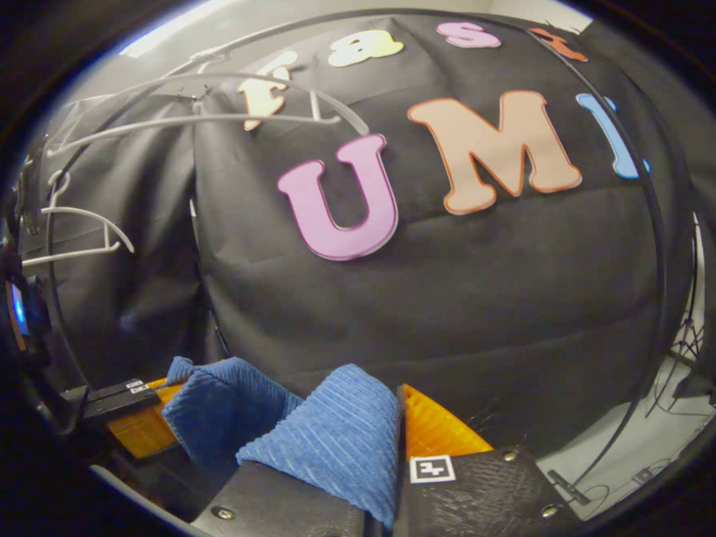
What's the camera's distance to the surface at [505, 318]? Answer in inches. Maybe 19.1 inches.
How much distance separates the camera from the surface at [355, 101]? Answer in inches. It's 20.9 inches away.
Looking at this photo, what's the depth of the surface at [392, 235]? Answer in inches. 21.6 inches, roughly.
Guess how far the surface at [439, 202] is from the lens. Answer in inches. I'd estimate 19.8 inches.
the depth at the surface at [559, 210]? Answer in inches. 16.5 inches.
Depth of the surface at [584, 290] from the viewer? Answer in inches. 16.3 inches.
